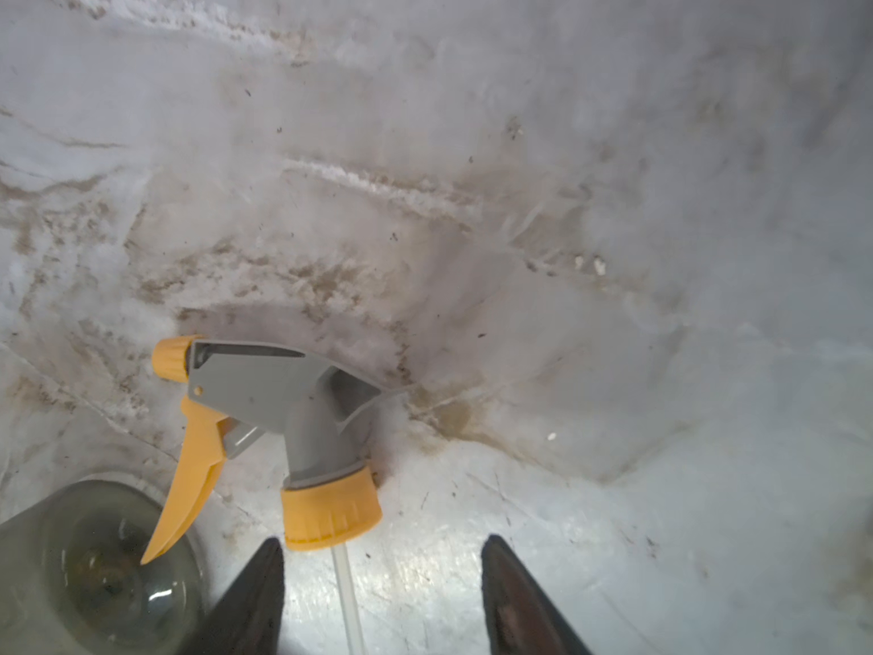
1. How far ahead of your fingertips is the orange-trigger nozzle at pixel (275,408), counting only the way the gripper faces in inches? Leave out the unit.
1.4
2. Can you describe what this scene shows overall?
A grey spray-bottle head with an orange trigger, tip and collar lies on a stained, scuffed grey surface, with a pale tube extending from its collar. A translucent greenish container is partly visible at the lower left. Dark gripper fingers reach in from the bottom edge.
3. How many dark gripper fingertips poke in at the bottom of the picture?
There are two.
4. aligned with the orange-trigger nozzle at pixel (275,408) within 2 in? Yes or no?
Yes
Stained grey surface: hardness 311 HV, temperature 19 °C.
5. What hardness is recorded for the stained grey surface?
311 HV
